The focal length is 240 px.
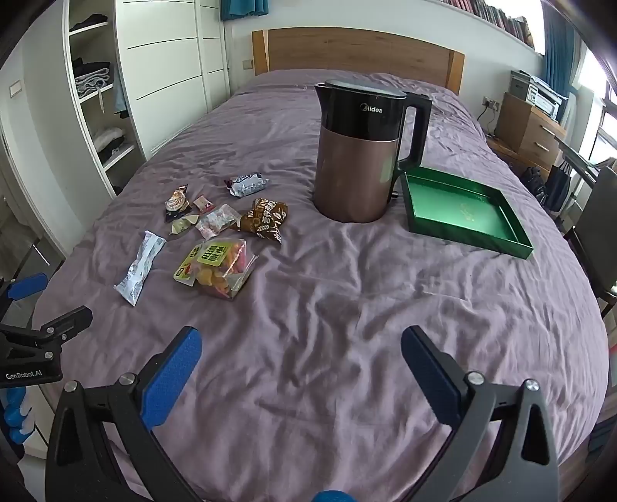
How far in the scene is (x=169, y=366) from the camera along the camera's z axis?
75mm

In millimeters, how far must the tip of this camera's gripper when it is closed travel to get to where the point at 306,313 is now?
170

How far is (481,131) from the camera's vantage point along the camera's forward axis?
3.523 feet

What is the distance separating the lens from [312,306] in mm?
301

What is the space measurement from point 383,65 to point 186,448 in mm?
1989

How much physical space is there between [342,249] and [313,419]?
24.1 centimetres

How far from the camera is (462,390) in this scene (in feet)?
0.180

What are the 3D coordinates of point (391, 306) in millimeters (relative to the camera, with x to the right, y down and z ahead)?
(118, 62, 291)

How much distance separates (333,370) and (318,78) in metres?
1.503

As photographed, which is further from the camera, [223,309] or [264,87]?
[264,87]

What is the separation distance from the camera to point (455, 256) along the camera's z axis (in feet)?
1.105

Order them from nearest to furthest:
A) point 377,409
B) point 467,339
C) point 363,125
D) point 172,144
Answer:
1. point 377,409
2. point 467,339
3. point 363,125
4. point 172,144

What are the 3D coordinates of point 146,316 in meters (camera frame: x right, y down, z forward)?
(-0.228, 0.084, 0.289)

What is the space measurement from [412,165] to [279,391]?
0.430m

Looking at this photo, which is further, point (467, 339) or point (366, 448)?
point (467, 339)

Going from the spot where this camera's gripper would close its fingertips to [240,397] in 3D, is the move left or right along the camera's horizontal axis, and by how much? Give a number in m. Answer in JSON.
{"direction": "left", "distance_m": 0.070}

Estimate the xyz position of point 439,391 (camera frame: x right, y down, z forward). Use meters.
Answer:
(0.051, 0.049, 0.066)

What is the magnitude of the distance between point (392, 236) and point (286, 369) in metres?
0.260

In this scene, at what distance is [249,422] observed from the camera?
0.690 ft

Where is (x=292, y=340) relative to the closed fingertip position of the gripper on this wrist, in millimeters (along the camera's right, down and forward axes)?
(-12, 62, 144)

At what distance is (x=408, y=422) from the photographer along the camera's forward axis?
197 mm

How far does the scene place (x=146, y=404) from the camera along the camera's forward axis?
0.054 meters

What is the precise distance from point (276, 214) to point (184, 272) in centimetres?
17.4

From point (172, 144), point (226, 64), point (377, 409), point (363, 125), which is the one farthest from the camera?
point (226, 64)

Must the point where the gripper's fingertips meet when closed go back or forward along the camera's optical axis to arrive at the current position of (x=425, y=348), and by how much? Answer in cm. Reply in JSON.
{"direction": "back", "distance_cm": 4.6}

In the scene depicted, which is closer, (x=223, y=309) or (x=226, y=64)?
(x=223, y=309)

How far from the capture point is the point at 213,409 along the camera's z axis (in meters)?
0.218
